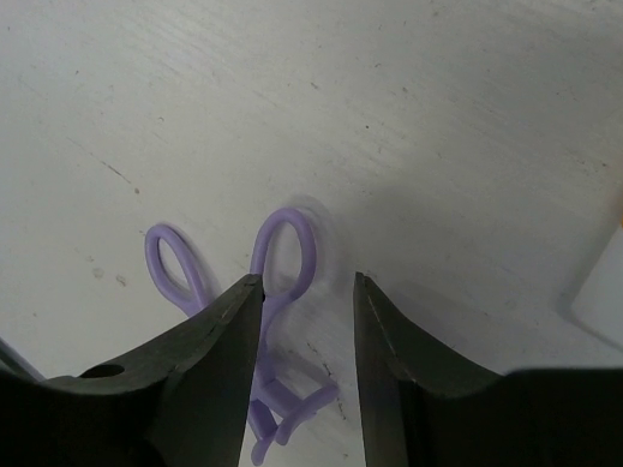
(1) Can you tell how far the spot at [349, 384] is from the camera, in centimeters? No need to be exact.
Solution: 18 centimeters
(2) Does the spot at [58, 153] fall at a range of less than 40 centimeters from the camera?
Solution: yes
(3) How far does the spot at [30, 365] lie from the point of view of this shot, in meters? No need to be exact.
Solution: 0.28 meters
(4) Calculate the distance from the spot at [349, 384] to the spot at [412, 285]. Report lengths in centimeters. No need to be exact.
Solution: 5 centimeters
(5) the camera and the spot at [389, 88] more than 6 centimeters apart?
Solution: yes
